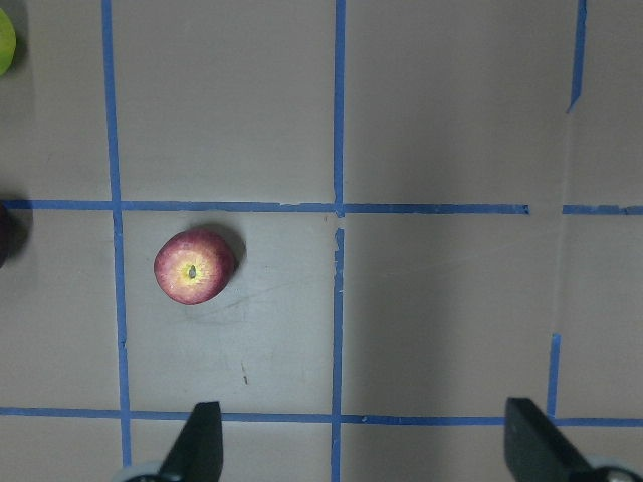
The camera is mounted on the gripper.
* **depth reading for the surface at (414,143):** 48.8 cm
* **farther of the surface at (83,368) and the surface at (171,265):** the surface at (83,368)
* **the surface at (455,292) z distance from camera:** 50.8 cm
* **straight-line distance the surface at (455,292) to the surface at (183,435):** 42.4 cm
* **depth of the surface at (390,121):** 48.5 cm
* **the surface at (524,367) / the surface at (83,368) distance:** 49.5 cm
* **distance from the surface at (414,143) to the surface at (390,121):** 3.4 cm
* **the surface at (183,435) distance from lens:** 12.4 cm
